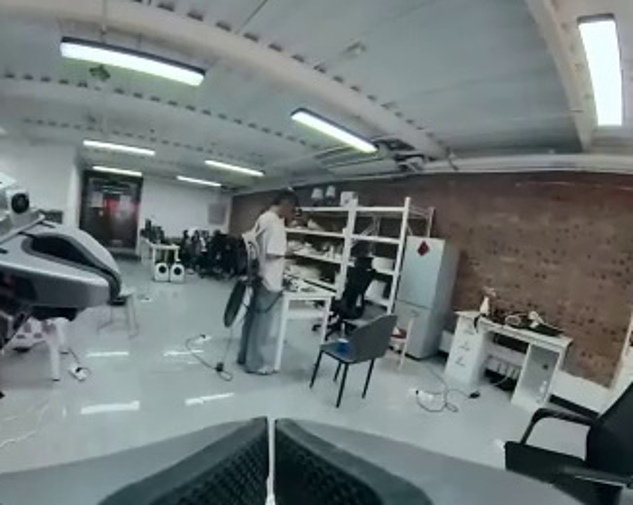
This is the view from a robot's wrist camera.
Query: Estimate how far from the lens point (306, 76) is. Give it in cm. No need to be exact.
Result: 291 centimetres
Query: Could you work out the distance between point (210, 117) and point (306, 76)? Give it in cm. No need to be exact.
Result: 221 centimetres
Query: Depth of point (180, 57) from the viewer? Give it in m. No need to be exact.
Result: 2.70 metres
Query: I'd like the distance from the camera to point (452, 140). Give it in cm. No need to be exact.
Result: 429 centimetres
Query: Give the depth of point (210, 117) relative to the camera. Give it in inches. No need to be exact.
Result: 172 inches
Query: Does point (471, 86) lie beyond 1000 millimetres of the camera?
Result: yes
